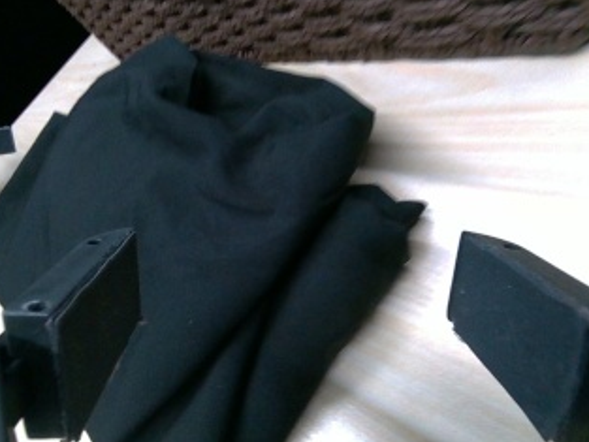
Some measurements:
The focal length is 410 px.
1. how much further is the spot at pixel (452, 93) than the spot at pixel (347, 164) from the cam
0.037 metres
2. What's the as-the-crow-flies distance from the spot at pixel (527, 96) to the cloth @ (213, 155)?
0.118 metres
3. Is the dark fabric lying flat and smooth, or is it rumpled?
It is rumpled, with loose folds in it.
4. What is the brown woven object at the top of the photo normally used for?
It looks like a basket, which is normally used for holding or storing things.
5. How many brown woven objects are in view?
Just one.
